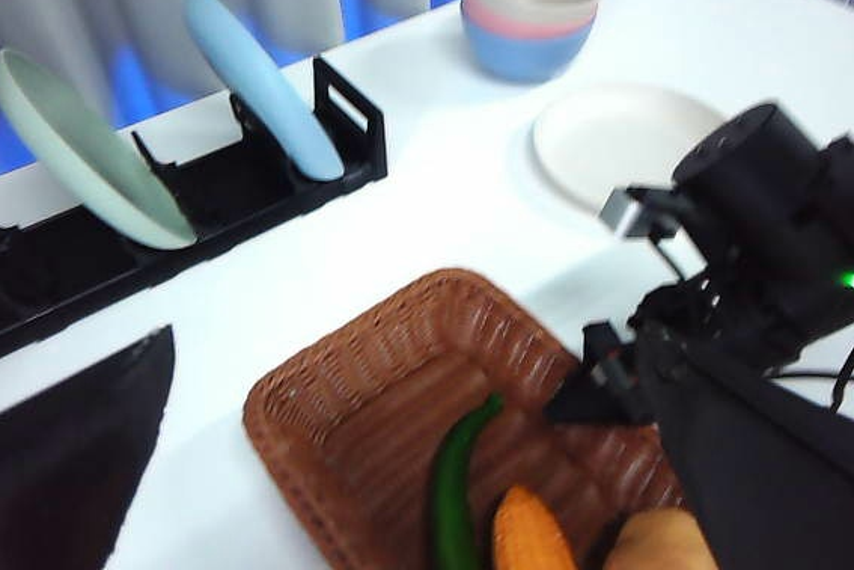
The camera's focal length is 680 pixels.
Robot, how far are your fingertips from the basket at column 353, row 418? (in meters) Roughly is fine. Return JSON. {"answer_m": 0.37}
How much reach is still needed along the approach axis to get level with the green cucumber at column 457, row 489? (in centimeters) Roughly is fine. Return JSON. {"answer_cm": 22}
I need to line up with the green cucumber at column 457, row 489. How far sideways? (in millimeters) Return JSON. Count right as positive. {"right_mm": 29}
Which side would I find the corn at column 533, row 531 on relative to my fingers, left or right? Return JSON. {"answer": "right"}
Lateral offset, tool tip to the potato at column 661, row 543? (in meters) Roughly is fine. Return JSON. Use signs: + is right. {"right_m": 0.13}
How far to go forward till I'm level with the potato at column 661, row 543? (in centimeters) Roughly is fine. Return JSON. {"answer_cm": 16}
